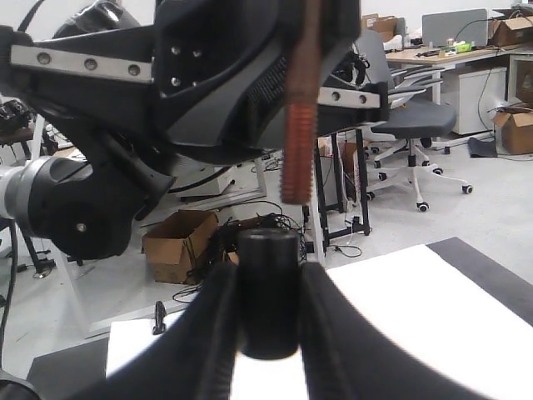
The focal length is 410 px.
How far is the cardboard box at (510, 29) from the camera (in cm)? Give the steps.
Physical size: about 19.6 cm
Opposite edges: (509, 19), (512, 44)
Size in pixels = sqrt((512 - 509)^2 + (44 - 19)^2) = 25 px
Depth = focal length * physical size / size in pixels = 410 * 19.6 / 25 = 321.4 cm
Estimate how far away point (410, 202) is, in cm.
259.9
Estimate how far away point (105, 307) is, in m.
2.06
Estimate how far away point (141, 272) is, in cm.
233.6
